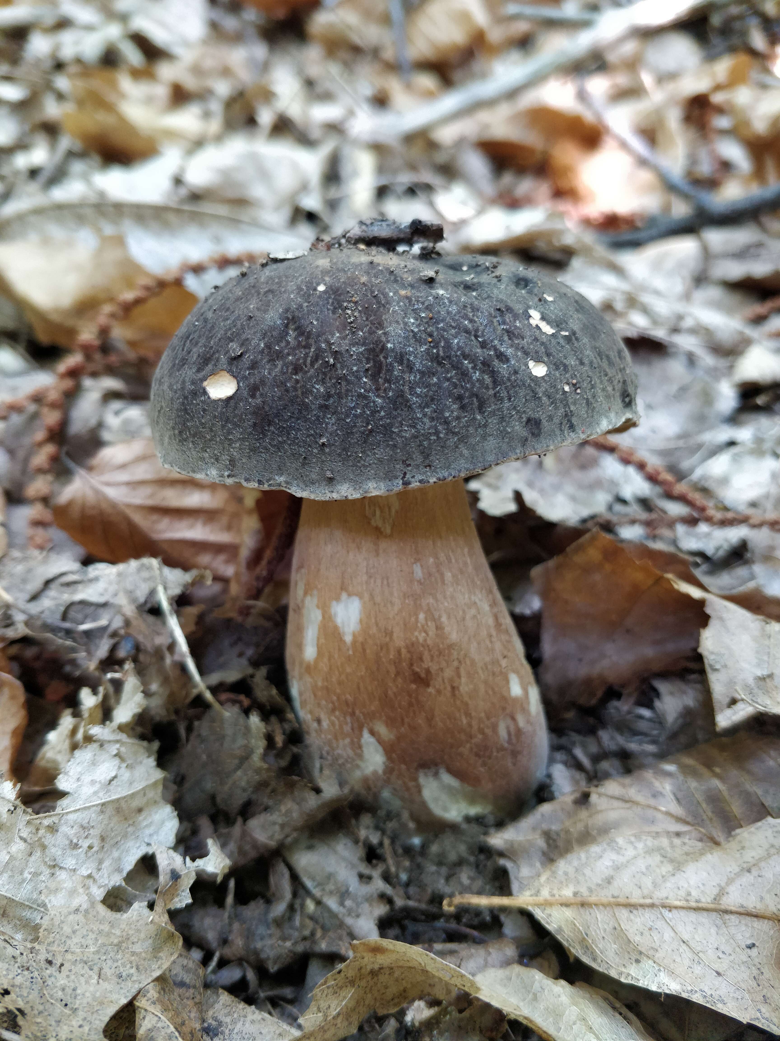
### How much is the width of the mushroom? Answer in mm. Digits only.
82

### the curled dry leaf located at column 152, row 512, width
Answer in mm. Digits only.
29

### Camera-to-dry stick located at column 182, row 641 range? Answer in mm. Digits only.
159

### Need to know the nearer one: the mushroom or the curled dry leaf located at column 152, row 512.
mushroom

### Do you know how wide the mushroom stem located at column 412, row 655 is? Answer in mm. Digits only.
46

